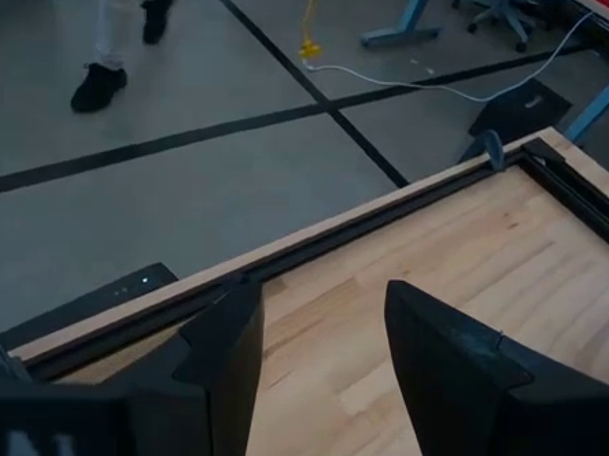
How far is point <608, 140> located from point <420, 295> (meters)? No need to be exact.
3.17
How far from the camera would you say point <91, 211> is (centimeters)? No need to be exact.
147
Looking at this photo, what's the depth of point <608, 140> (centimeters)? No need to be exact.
267
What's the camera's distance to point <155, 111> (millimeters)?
1865
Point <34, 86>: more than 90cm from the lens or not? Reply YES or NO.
YES
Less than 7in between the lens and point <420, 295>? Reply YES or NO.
YES
